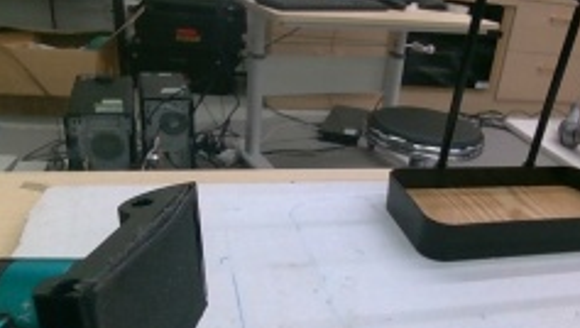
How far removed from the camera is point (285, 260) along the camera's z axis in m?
0.368

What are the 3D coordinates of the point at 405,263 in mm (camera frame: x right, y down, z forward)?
(83, 71, 371)

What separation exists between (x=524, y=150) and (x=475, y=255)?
249.1cm

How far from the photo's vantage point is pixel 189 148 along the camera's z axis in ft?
5.956

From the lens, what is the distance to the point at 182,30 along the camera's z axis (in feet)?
9.241

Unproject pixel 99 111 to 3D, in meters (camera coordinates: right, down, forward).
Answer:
(-0.507, -0.140, 1.512)

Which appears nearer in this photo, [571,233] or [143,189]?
[571,233]

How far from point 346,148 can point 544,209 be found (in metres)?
1.960

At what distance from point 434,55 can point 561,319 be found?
2780 millimetres

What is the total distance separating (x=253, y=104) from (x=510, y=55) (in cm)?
174.6

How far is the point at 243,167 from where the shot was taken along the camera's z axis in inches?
82.25

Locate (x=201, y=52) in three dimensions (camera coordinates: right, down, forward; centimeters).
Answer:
(-44.4, -57.3, 285.4)

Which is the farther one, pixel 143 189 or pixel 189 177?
pixel 189 177

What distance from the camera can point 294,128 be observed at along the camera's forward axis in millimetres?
2611

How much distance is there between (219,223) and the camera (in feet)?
1.346

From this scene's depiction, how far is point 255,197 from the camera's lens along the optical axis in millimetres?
452

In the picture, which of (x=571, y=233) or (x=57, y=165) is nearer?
(x=571, y=233)

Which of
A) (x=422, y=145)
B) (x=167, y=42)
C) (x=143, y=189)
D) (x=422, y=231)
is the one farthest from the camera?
(x=167, y=42)

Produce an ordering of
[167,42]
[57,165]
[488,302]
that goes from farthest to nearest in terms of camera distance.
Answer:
[167,42], [57,165], [488,302]

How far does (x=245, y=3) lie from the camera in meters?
1.598

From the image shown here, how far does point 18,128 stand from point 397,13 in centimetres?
165.6

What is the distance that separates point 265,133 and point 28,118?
1035mm

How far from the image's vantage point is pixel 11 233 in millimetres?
414
